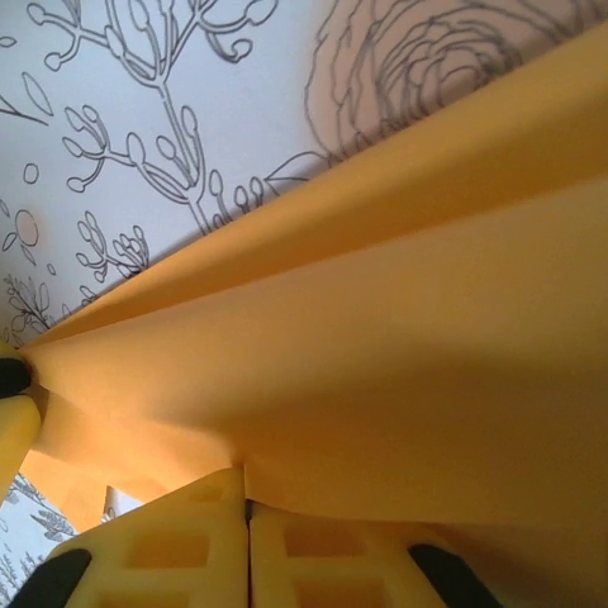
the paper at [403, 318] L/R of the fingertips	right
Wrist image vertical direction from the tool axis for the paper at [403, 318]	up
